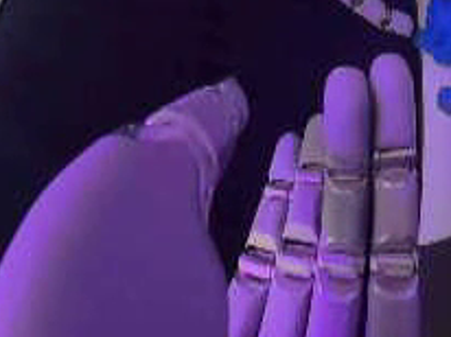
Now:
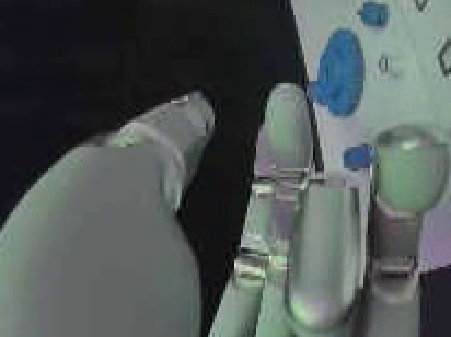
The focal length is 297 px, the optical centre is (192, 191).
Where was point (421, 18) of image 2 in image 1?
out of view
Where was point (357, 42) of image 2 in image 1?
out of view
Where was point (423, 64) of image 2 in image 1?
out of view
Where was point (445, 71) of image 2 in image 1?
out of view
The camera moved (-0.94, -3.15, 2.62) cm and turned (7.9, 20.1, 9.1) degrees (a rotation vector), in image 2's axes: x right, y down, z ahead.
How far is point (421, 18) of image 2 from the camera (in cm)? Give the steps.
Same point in image 1: out of view, so can't triangulate
Estimated depth ≈ 12.7 cm
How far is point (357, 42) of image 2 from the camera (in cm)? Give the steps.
Same point in image 1: out of view, so can't triangulate
Estimated depth ≈ 19.9 cm
